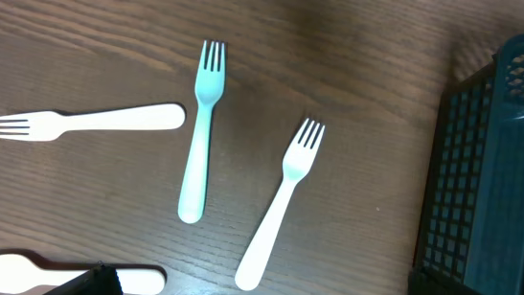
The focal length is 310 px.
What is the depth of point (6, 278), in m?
0.266
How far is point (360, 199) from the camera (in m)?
0.286
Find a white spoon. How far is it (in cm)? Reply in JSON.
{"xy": [6, 273], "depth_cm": 26.6}
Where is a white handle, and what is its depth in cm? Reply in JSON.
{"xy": [255, 259], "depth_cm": 27.9}
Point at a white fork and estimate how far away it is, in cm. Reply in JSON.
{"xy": [40, 125], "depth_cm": 27.4}
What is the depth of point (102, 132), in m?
0.278
